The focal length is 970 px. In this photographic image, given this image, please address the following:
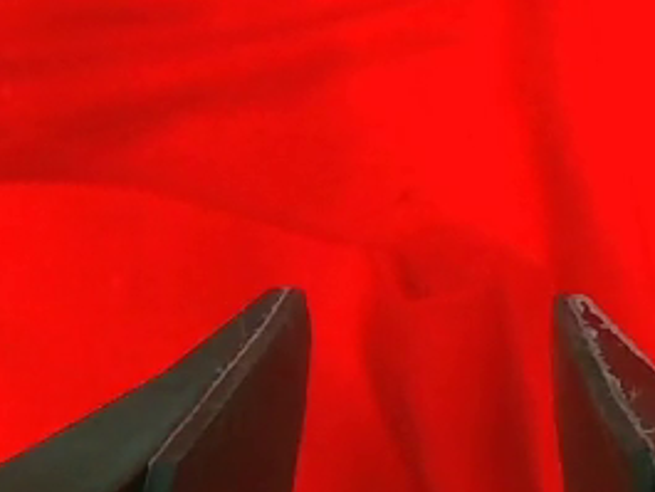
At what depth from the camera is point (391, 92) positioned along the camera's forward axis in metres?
0.211

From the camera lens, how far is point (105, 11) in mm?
219

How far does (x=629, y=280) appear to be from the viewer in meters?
0.200

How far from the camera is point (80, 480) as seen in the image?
0.277 ft

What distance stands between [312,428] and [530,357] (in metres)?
0.047

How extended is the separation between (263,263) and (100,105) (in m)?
0.049

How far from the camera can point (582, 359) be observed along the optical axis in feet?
0.368

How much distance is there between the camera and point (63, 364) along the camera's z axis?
0.690 feet

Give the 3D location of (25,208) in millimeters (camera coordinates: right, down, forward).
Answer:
(-62, -8, 212)

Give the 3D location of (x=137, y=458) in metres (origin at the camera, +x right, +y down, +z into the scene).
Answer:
(-0.016, 0.018, 0.089)

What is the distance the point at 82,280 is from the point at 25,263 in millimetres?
12

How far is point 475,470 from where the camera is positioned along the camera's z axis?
20.0 cm

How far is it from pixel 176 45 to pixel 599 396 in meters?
0.144

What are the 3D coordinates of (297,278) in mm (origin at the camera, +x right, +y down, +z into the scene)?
(-6, 6, 207)

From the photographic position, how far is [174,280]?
0.682 ft

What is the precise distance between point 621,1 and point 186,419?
151 millimetres

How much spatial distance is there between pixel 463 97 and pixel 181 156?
6.1 cm

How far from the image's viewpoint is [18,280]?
0.695 ft
